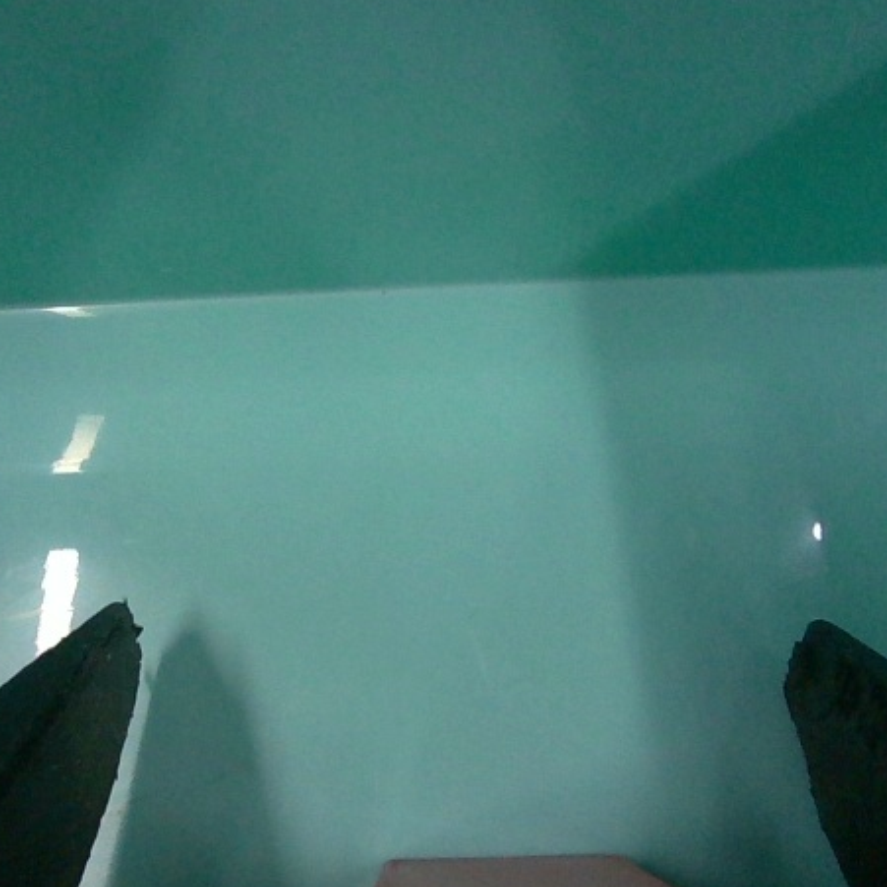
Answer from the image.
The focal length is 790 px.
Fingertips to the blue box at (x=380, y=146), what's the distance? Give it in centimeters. 6.3 centimeters
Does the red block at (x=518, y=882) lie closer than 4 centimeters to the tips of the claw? Yep
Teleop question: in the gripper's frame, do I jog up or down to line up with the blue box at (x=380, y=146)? Up
